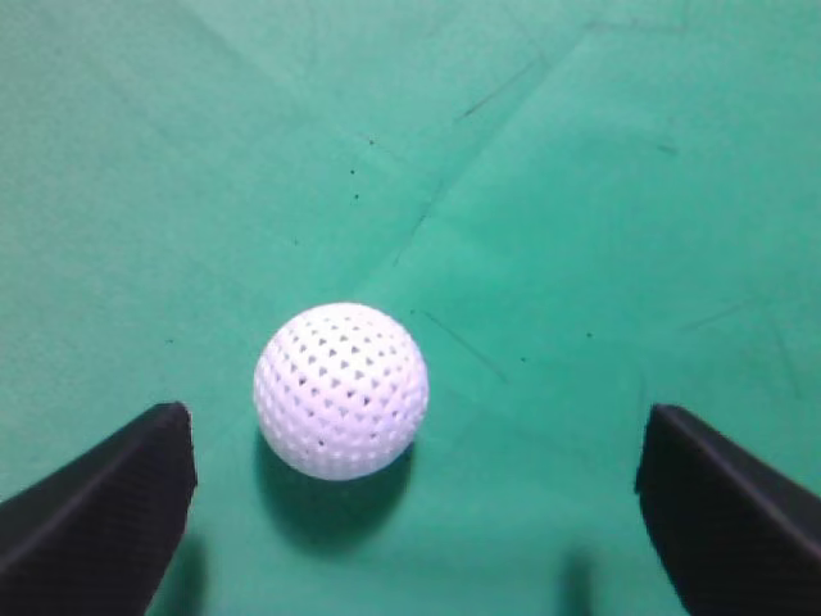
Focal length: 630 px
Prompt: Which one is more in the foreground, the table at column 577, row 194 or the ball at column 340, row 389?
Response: The ball.

